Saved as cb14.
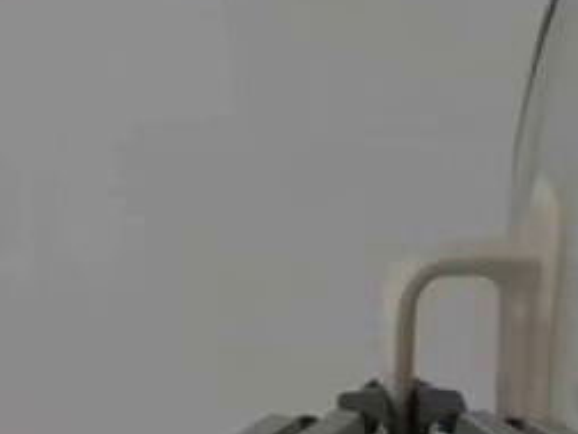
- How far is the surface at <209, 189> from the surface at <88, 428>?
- 27.1 centimeters
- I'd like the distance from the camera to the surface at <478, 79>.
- 58.0 centimeters
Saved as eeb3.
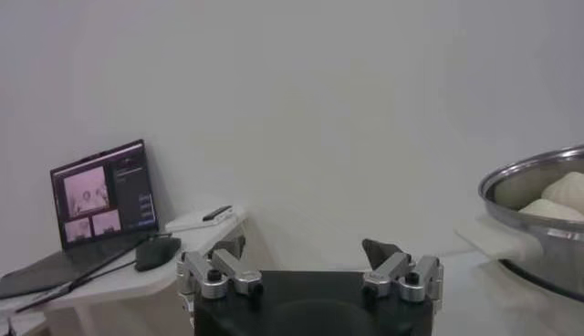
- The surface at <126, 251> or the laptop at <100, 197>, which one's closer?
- the surface at <126, 251>
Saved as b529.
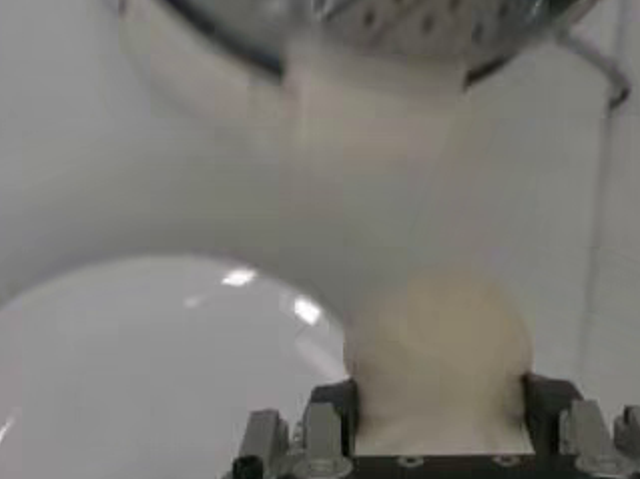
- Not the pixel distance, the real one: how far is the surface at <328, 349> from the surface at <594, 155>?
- 29.6 centimeters
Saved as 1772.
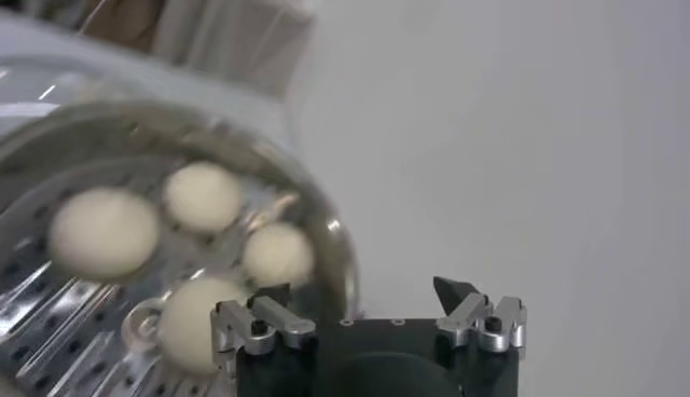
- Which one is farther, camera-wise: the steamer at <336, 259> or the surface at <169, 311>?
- the steamer at <336, 259>
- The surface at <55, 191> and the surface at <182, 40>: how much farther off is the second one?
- 102.0 centimeters
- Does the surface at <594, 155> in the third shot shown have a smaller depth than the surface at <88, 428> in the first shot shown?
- yes
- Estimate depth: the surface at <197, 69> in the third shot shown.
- 41.0 centimeters
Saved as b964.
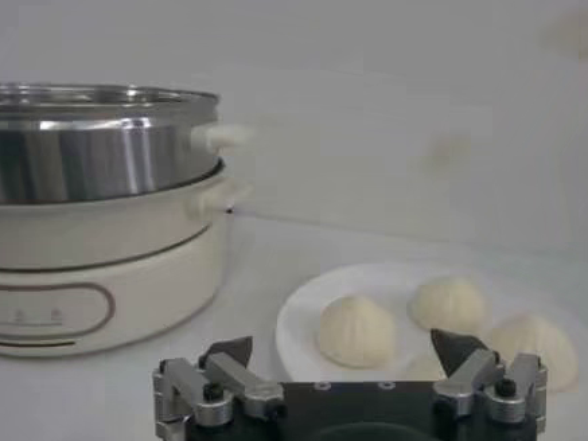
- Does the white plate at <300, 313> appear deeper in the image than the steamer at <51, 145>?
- yes
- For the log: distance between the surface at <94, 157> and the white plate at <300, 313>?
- 23.8 centimeters
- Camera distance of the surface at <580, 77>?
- 59.3 centimeters
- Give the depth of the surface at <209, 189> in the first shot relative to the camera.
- 65.2 centimeters
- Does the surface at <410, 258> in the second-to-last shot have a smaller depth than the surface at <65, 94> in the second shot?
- yes
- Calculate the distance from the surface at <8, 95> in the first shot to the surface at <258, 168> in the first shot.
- 21.8 centimeters
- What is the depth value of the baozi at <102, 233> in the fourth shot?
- 27.4 centimeters
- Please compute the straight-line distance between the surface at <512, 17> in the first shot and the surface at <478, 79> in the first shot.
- 5.3 centimeters
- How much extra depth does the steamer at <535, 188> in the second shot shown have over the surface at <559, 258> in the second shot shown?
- 15.9 centimeters
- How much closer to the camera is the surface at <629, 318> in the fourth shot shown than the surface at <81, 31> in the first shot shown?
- 29.2 centimeters
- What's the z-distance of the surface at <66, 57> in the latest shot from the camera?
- 83.5 centimeters
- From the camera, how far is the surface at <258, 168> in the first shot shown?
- 63.8 centimeters
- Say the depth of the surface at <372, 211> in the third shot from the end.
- 49.7 centimeters
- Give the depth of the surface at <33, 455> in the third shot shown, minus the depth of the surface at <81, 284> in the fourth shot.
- 14.5 centimeters
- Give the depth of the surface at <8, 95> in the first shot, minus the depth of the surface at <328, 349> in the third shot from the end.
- 19.5 centimeters
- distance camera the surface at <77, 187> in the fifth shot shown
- 36.1 centimeters
